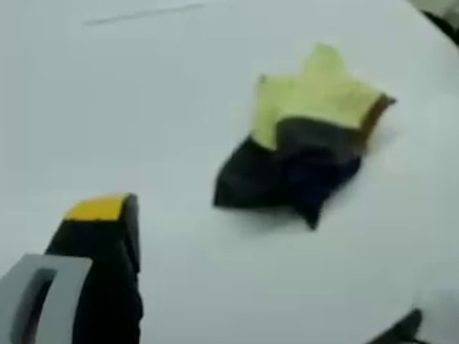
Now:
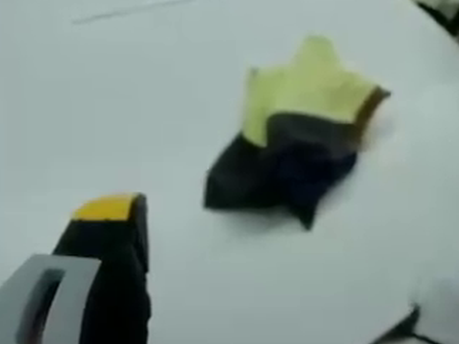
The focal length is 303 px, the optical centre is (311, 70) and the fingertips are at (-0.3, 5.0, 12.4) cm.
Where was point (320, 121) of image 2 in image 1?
[327, 126]
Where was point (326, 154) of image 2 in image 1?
[332, 158]
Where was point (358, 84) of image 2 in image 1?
[364, 92]
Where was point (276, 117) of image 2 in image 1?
[285, 121]
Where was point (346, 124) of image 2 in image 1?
[352, 130]
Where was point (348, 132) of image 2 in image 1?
[354, 138]
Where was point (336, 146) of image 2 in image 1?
[342, 151]
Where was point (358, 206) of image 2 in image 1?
[362, 210]
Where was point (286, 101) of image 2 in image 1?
[295, 107]
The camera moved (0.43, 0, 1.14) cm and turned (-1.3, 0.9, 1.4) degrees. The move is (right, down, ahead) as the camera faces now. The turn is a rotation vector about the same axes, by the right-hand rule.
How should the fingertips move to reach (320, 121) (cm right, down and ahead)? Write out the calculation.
Same point in image 1: (327, 126)
Lens distortion: small
Without the rotation = (327, 126) rotated by (1.3, -0.9, -1.4) degrees = (323, 119)
Shift in x = 323 - 320 = 3 px, too small to triangulate
Estimated depth ≈ 29.1 cm
Right of the camera = (x - centre x) × depth / focal length = (320 - 311) × 29.1 / 303 = 0.9 cm
Down from the camera = (y - centre y) × depth / focal length = (121 - 70) × 29.1 / 303 = 4.9 cm
Offset = (right, down, depth) - fingertips = (0.9, 4.9, 29.1) - (-0.3, 5.0, 12.4) = (1.2, -0.1, 16.7) cm
Between the fingers? no
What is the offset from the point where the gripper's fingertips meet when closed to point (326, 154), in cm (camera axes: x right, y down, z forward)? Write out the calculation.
Same point in image 1: (332, 158)
Lens distortion: small
Without the rotation = (332, 158) rotated by (1.3, -0.9, -1.4) degrees = (329, 150)
Shift in y = 150 - 154 = -4 px, too small to triangulate
Estimated depth ≈ 26.2 cm
Right of the camera = (x - centre x) × depth / focal length = (326 - 311) × 26.2 / 303 = 1.3 cm
Down from the camera = (y - centre y) × depth / focal length = (154 - 70) × 26.2 / 303 = 7.3 cm
Offset = (right, down, depth) - fingertips = (1.3, 7.3, 26.2) - (-0.3, 5.0, 12.4) = (1.6, 2.3, 13.8) cm
Between the fingers? no
